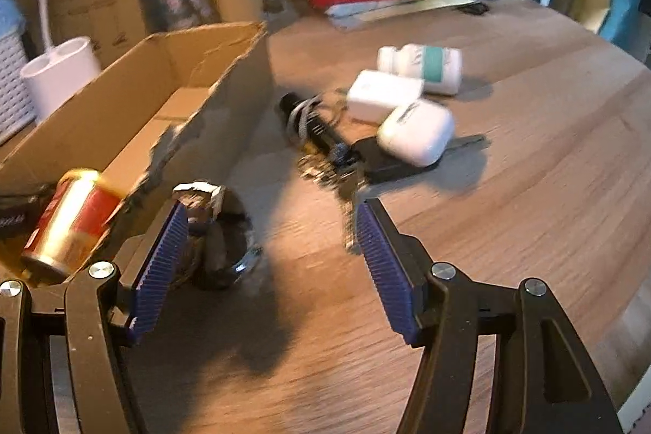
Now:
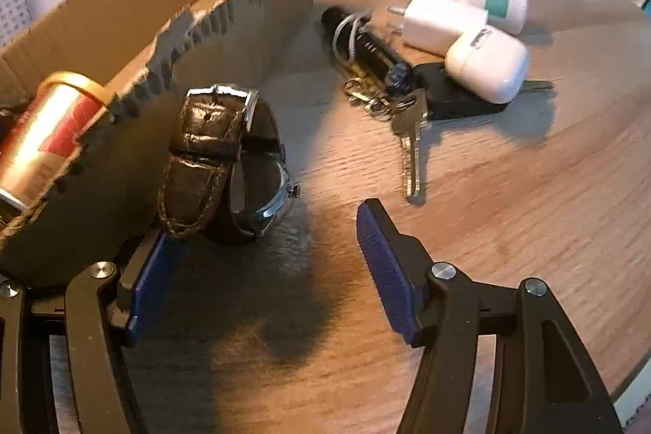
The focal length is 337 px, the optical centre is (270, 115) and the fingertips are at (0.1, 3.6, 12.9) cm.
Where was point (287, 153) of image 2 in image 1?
[253, 223]
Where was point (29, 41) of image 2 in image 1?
[39, 137]
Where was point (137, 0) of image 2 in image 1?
[125, 95]
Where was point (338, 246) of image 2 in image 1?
[296, 288]
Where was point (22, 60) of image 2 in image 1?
[34, 153]
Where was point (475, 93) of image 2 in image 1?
[404, 160]
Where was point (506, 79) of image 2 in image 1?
[429, 146]
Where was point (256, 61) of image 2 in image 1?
[227, 150]
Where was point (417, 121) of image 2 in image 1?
[353, 190]
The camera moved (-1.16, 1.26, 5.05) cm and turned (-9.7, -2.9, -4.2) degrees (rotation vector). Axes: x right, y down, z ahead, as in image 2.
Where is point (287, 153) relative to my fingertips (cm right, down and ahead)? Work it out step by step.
Same point in image 1: (253, 223)
Lens distortion: small
Corrected for the turn = (253, 223) rotated by (9.7, 2.9, 4.2) degrees = (265, 162)
Shift in x = 265 - 287 = -22 px
Pixels from centre = 265 - 270 = -5 px
Depth = (focal length · move right - pixels from centre · move ahead) / shift = (337 · (-1.16) - (-5) · 5.05) / (-22) = (-390.92 - (-25.25)) / (-22) = -365.67 / (-22) = 16.6 cm
Right of the camera = (x - centre x) · depth / focal length = (287 - 270) · 16.6 / 337 = 0.8 cm
Down from the camera = (y - centre y) · depth / focal length = (153 - 115) · 16.6 / 337 = 1.9 cm
Offset = (right, down, depth) - fingertips = (0.8, 1.9, 16.6) - (0.1, 3.6, 12.9) = (0.7, -1.7, 3.7) cm
Between the fingers? no
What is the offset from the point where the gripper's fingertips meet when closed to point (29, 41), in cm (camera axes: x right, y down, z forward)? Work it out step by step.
Same point in image 1: (39, 137)
Lens distortion: too large to triangulate
Estimated depth ≈ 16.1 cm
Right of the camera ≈ -14.6 cm
Down from the camera ≈ -4.4 cm
Offset = (right, down, depth) - fingertips = (-14.6, -4.4, 16.1) - (0.1, 3.6, 12.9) = (-14.7, -8.0, 3.2) cm
Between the fingers? no
